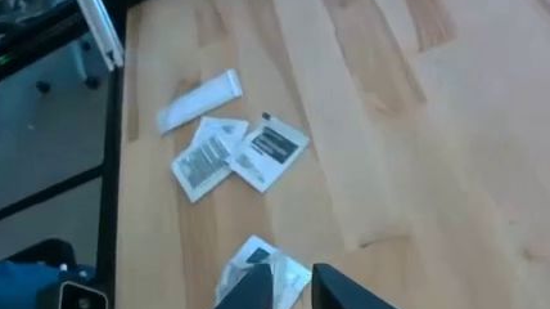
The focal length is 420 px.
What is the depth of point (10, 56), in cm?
58.8
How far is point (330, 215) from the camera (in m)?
0.290
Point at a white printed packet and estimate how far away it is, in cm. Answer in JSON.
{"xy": [275, 142], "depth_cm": 33.7}
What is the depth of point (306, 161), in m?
0.319
